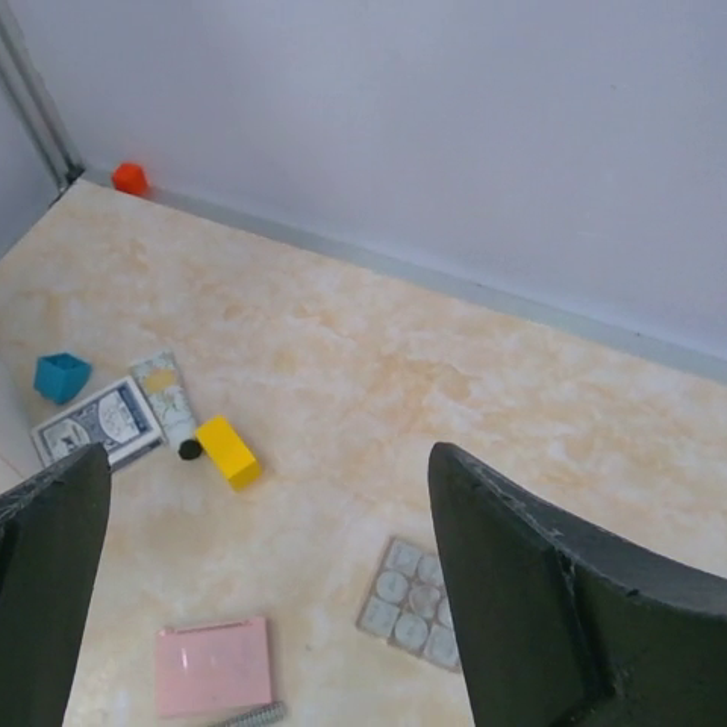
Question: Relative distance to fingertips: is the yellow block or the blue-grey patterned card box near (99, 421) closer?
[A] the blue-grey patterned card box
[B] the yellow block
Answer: B

